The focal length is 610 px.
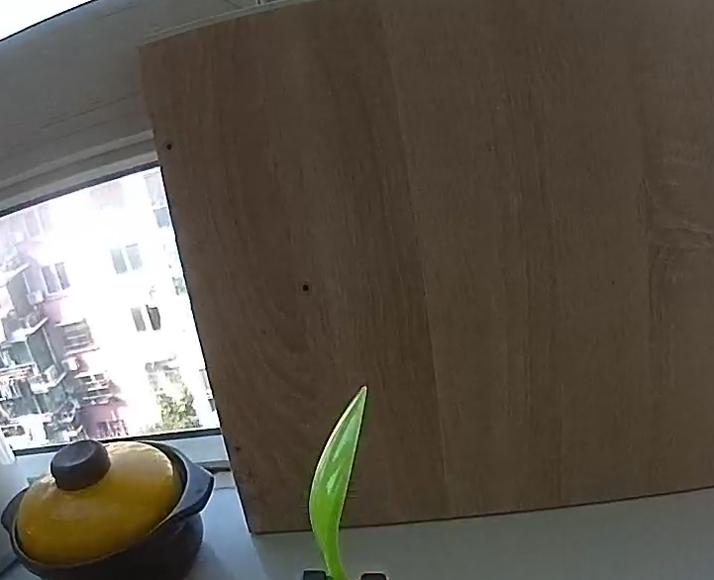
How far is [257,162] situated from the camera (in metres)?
0.422

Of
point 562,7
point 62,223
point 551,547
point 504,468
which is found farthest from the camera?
point 62,223

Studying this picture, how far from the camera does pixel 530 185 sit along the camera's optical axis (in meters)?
0.409

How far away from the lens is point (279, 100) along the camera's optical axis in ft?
1.345

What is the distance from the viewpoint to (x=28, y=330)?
598 mm

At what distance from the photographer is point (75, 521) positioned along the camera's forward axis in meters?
0.398

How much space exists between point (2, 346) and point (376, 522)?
46.0 centimetres

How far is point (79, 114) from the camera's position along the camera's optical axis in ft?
1.469

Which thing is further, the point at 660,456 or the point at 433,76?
the point at 660,456

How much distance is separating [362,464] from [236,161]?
0.824 feet

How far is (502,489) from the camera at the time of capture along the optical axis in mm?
463

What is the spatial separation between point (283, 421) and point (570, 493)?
0.242 metres

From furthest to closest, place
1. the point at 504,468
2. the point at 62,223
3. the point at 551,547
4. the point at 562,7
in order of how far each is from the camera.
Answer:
the point at 62,223 > the point at 504,468 > the point at 551,547 > the point at 562,7

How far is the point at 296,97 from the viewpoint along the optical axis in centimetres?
40.8

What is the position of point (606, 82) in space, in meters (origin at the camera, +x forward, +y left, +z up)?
(0.387, -0.172, 0.153)

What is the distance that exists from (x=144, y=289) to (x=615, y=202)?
0.430 metres

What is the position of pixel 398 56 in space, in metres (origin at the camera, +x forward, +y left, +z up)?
(0.397, -0.029, 0.161)

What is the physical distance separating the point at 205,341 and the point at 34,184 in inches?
8.87

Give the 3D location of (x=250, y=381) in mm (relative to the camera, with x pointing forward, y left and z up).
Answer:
(459, 82, -69)

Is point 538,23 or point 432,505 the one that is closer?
point 538,23

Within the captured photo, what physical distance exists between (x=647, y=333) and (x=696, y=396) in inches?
2.90

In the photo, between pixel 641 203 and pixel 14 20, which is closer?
pixel 641 203

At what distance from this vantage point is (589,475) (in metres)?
0.454
